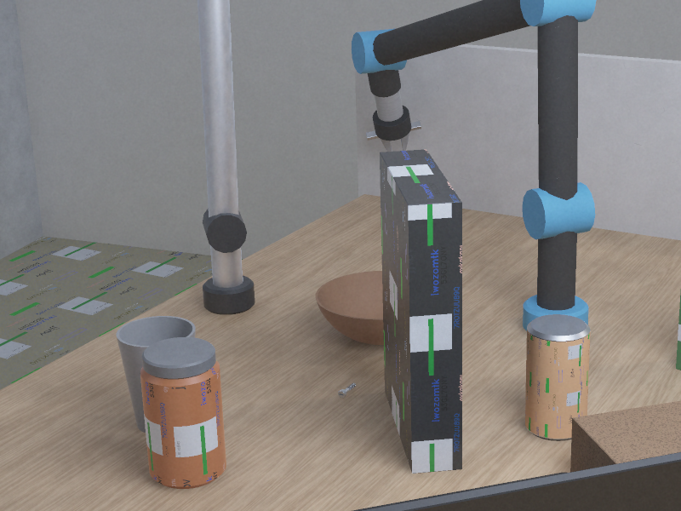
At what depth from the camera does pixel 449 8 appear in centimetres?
388.4

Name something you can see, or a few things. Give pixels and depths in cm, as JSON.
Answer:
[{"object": "box", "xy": [422, 308], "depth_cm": 125.7}, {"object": "jar", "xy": [183, 412], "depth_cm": 126.9}]

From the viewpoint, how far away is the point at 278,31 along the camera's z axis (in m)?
4.126

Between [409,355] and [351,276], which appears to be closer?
[409,355]

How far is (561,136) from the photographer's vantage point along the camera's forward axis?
155.1cm

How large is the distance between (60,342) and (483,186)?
206.3cm

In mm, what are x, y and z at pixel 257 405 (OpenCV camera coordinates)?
(-95, 172, 1476)

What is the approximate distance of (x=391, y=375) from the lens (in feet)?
4.692

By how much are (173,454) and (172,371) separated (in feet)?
0.294

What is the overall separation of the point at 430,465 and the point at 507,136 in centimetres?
85.8

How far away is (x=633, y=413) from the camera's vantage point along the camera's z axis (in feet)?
4.241

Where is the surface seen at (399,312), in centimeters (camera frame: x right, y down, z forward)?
(6.1, 5.8, 132.7)

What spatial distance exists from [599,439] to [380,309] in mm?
513

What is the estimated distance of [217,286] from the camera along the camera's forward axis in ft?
5.702

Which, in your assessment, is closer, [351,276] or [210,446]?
[210,446]

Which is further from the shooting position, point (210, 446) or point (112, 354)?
point (112, 354)

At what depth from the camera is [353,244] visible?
1985mm

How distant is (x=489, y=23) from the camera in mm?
1632
